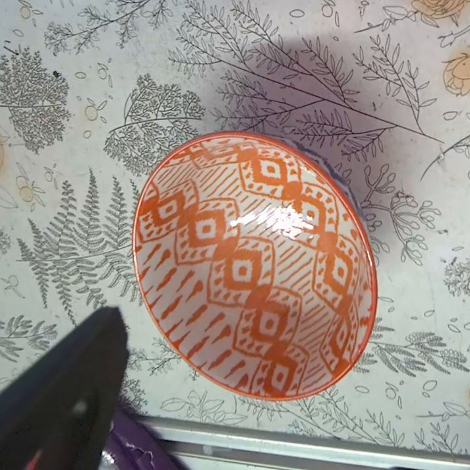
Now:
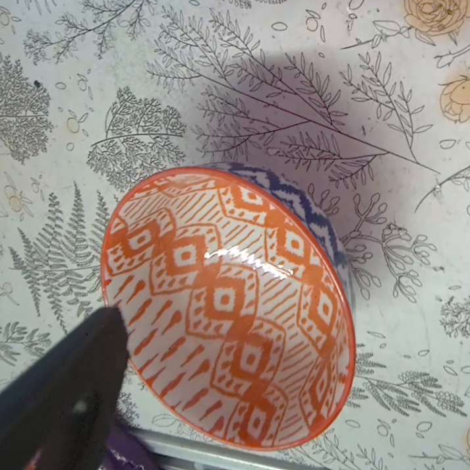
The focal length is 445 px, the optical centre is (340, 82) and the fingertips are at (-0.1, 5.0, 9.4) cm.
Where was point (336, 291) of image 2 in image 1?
[351, 252]
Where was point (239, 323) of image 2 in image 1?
[257, 293]
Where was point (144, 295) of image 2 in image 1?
[169, 264]
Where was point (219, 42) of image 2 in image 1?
[240, 29]
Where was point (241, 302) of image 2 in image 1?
[258, 273]
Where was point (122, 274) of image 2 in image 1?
[151, 242]
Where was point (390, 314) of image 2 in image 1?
[398, 279]
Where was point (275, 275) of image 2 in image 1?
[291, 245]
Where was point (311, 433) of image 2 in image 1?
[334, 377]
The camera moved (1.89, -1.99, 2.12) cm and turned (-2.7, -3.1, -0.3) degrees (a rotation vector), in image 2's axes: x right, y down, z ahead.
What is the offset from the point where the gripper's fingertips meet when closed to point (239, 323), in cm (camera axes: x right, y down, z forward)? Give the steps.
Match in image 1: (257, 293)
Lens distortion: small
With the camera's turn undone = (257, 293) rotated by (2.7, 3.1, 0.3) degrees = (282, 266)
Shift in y = 266 - 323 = -57 px
Pixels from centre = 266 - 82 = 184 px
Depth = (focal length * move down - pixels from centre * move ahead) / shift = (445 * (-1.99) - 184 * 2.12) / (-57) = (-885.55 - 390.08) / (-57) = -1275.63 / (-57) = 22.4 cm
Right of the camera: about -5.1 cm
Down from the camera: about 11.4 cm
Offset = (right, down, depth) - fingertips = (-5.1, 11.4, 22.4) - (-0.1, 5.0, 9.4) = (-5.0, 6.4, 13.0) cm
Between the fingers? no
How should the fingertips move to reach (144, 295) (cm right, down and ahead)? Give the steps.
Match in image 1: (169, 264)
Lens distortion: small
With the camera's turn undone = (169, 264) rotated by (2.7, 3.1, 0.3) degrees = (198, 236)
Shift in y = 236 - 295 = -59 px
Pixels from centre = 236 - 82 = 154 px
Depth = (focal length * move down - pixels from centre * move ahead) / shift = (445 * (-1.99) - 154 * 2.12) / (-59) = (-885.55 - 326.48) / (-59) = -1212.03 / (-59) = 20.5 cm
Right of the camera: about -9.1 cm
Down from the camera: about 9.2 cm
Offset = (right, down, depth) - fingertips = (-9.1, 9.2, 20.5) - (-0.1, 5.0, 9.4) = (-9.0, 4.2, 11.1) cm
Between the fingers? no
